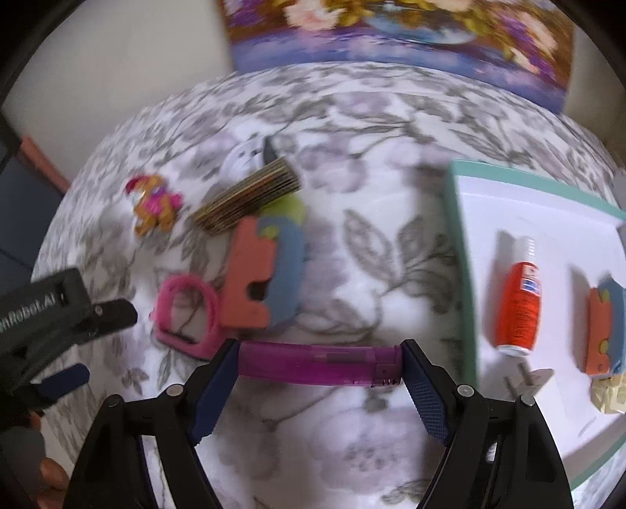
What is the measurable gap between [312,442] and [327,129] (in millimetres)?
240

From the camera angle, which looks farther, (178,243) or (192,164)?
(192,164)

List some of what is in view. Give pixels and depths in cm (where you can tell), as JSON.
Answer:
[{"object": "pink wristband", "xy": [187, 313], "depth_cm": 14.9}, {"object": "white round case", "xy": [246, 156]}, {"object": "teal-rimmed white tray", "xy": [462, 250], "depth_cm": 11.2}, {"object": "flower painting", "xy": [391, 35]}, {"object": "orange glue bottle", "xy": [518, 301], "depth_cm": 9.7}, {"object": "gold patterned bar", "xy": [250, 197], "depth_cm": 14.5}]

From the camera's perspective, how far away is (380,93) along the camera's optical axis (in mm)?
192

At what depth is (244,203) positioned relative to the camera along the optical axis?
5.85 inches

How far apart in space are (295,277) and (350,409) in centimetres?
7.8

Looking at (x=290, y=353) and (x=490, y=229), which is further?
(x=490, y=229)

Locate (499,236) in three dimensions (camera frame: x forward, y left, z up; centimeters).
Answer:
(12.9, -12.5, 2.7)

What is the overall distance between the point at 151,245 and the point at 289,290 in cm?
14.9

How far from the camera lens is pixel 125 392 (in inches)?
5.25

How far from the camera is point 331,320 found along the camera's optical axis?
13.3 cm

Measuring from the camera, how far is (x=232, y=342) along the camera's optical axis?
0.335ft

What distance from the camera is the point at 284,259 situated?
0.435 ft

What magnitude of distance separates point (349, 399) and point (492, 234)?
140 millimetres

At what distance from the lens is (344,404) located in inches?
4.52

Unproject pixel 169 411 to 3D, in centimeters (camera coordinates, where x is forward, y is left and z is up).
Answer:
(5.5, 4.5, -4.2)

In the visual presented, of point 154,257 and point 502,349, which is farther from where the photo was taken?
point 154,257

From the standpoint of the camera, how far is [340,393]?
0.118 m
